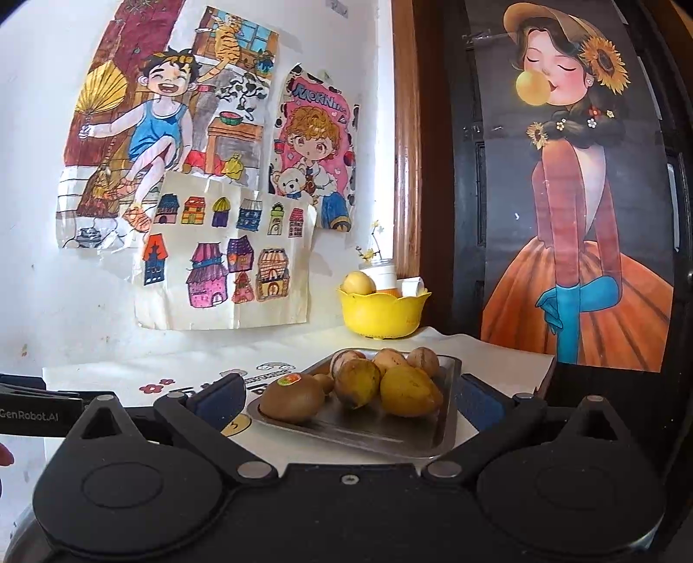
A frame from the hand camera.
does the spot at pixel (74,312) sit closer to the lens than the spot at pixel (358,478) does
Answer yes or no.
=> no
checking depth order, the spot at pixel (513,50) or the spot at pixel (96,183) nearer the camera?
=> spot at pixel (96,183)
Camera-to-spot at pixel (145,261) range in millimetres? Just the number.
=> 440
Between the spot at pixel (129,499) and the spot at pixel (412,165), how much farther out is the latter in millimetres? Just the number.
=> 730
